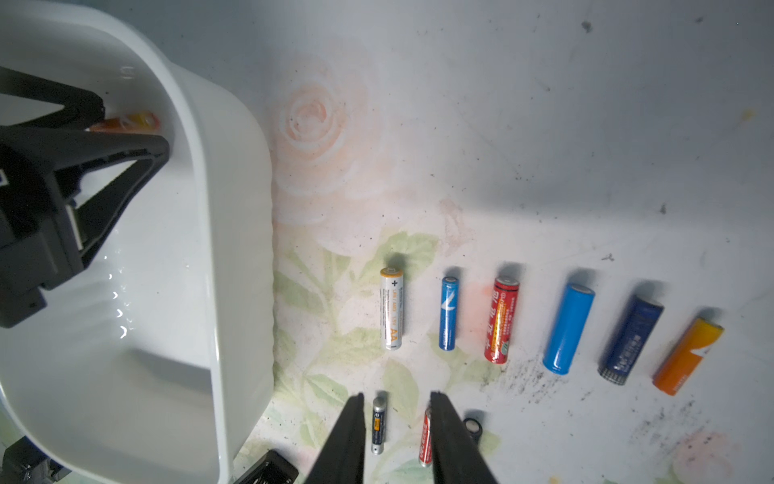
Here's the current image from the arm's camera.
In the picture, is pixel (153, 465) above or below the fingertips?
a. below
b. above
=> a. below
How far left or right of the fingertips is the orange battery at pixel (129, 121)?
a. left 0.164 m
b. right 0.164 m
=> a. left 0.164 m
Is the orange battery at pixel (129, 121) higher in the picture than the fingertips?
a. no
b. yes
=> b. yes
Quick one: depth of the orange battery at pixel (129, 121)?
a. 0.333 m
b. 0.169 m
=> b. 0.169 m
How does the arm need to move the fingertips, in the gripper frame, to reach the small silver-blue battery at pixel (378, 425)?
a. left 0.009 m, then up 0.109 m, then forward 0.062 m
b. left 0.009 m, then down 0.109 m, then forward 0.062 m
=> b. left 0.009 m, then down 0.109 m, then forward 0.062 m
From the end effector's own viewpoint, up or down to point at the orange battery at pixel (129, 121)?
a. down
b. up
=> b. up
